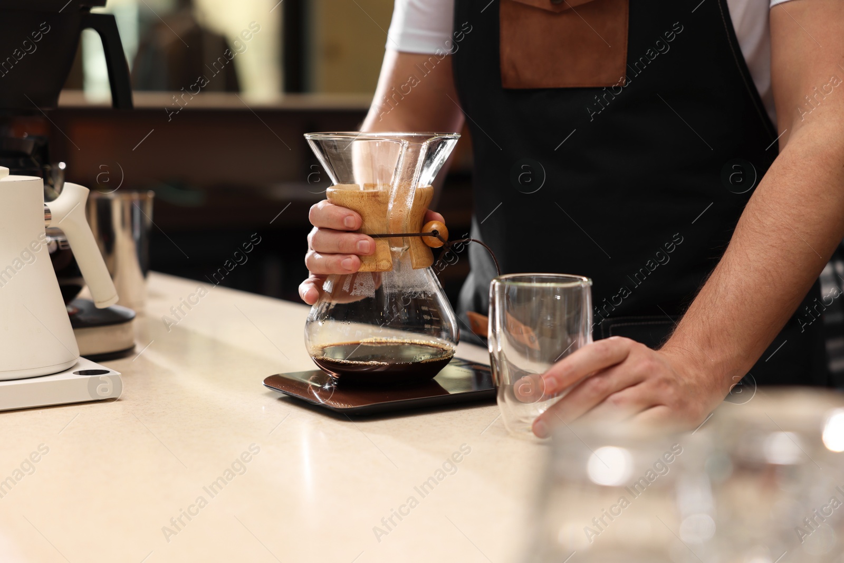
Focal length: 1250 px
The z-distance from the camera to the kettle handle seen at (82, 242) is 119.3 cm.
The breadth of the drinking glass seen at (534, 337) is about 7.7 cm.
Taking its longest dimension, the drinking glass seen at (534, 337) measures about 12.6 cm.
